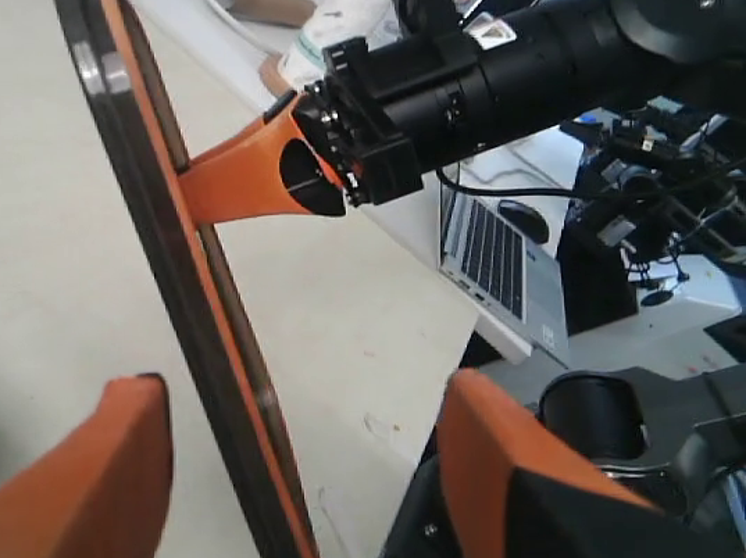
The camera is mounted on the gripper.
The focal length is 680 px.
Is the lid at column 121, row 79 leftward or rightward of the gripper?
left
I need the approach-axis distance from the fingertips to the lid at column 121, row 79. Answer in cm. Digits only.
5.2
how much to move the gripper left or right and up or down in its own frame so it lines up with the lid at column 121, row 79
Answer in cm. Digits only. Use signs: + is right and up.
-4.1, 5.2
